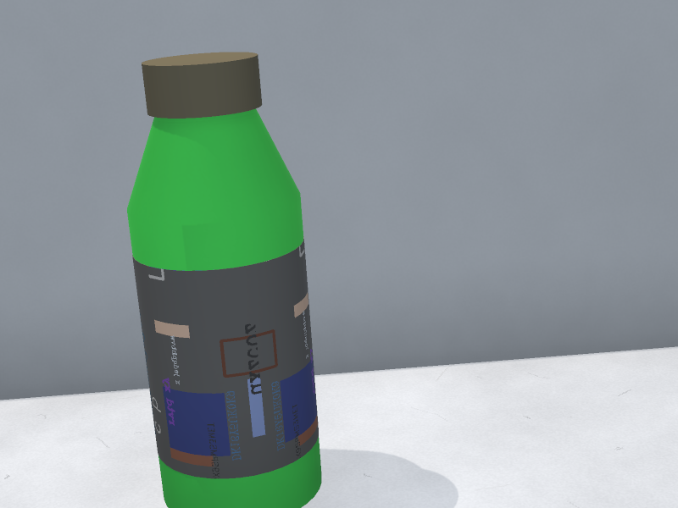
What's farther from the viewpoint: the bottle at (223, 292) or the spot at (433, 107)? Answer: spot at (433, 107)
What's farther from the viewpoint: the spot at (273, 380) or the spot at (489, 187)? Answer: spot at (489, 187)
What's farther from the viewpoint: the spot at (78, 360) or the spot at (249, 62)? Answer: spot at (78, 360)
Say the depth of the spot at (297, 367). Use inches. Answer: 10.6
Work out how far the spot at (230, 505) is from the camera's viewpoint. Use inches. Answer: 10.6
